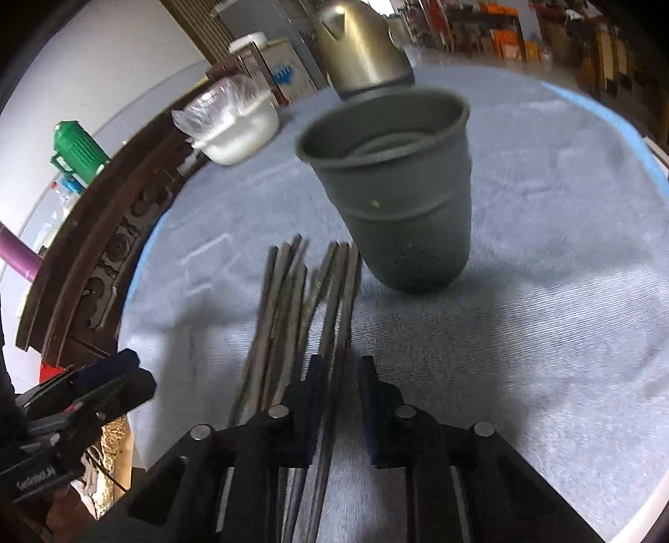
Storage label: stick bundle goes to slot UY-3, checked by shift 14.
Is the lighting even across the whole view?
No, some areas are bright while others, such as the bottom left, are quite dark.
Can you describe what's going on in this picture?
A black gripper reaches over a surface covered with a greyish cloth, where a bundle of thin dark sticks lies in front of a dark grey cup. Behind the cup are a gold-coloured kettle and a white bowl with a clear plastic bag in it. A carved dark wood piece runs along the left, and a cluttered room is visible in the background.
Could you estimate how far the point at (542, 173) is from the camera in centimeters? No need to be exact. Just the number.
15
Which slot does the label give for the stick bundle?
Slot UY-3
